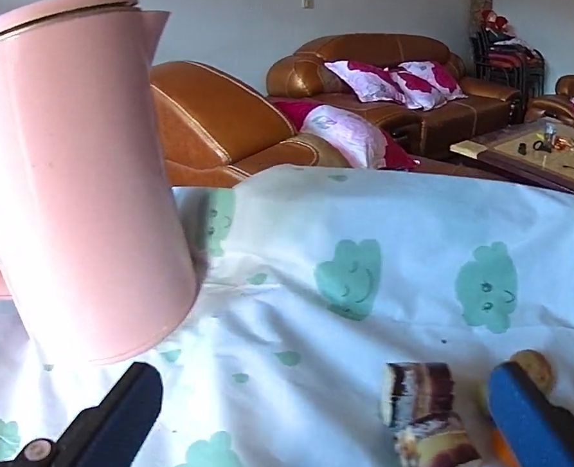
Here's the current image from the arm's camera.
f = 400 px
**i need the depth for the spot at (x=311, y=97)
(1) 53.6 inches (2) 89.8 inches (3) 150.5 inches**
2

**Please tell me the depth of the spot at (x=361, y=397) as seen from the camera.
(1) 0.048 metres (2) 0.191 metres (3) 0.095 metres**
2

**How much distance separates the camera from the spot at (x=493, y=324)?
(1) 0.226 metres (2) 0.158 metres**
1

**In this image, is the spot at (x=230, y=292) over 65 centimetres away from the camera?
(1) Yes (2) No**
2

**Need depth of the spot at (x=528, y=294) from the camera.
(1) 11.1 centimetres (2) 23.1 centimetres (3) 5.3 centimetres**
2

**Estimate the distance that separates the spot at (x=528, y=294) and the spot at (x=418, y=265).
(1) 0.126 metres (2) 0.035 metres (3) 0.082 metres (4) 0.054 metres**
3

